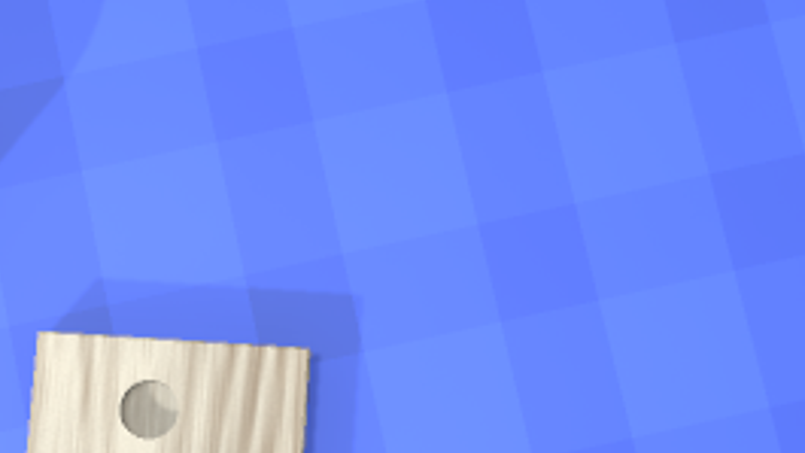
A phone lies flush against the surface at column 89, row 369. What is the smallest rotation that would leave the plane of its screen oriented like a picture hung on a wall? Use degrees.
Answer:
90°
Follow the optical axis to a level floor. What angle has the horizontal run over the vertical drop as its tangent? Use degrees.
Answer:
9°
